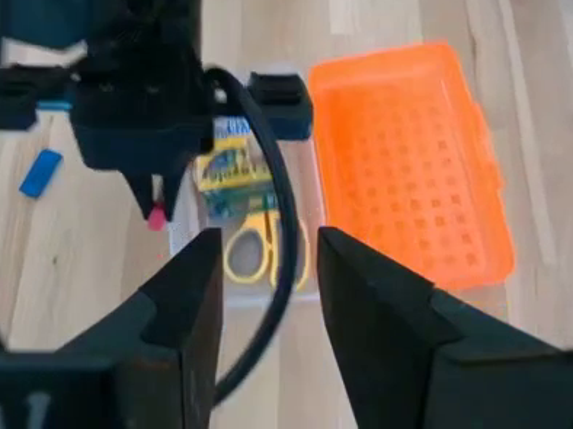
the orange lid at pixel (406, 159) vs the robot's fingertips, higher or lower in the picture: Higher
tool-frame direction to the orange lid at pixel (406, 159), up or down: Down
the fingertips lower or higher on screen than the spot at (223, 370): Higher
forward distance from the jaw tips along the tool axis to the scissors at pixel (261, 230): 27.2 centimeters
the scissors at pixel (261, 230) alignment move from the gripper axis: Right: 2.1 centimeters, down: 14.2 centimeters
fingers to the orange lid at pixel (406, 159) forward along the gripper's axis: 30.7 centimeters
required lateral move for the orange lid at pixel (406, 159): Right
